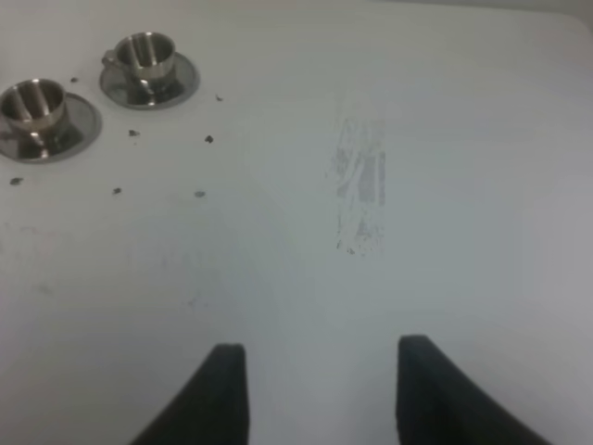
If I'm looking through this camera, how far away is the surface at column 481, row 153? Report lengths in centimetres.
About 52.1 cm from the camera.
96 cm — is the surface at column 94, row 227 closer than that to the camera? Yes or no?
yes
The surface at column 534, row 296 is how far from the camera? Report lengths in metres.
Around 0.422 m.
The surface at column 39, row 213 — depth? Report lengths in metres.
Maybe 0.463 m.
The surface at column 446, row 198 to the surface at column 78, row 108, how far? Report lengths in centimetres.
About 35.1 cm apart.
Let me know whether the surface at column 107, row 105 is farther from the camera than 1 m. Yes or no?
no
